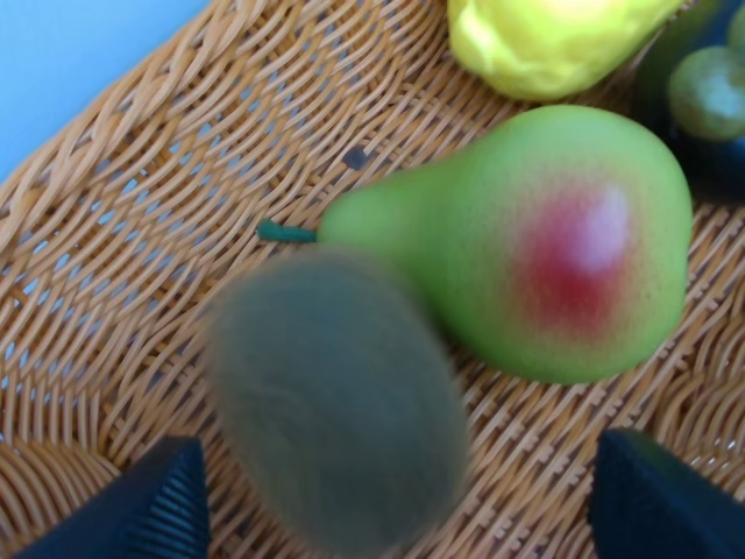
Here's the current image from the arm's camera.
Prompt: If you faced the camera, which of your ears, left or right, would be farther from the pear at (547, 245)?
Response: right

Prompt: Which way do you tap the pear at (547, 245), right or left in this view, to open the gap between it and the kiwi at (338, 414)?
Response: right

Prompt: Drag the tan basket at (140, 233) horizontally toward the nearest side edge of the frame. Which of its sides is at the front, right or left?
Response: left

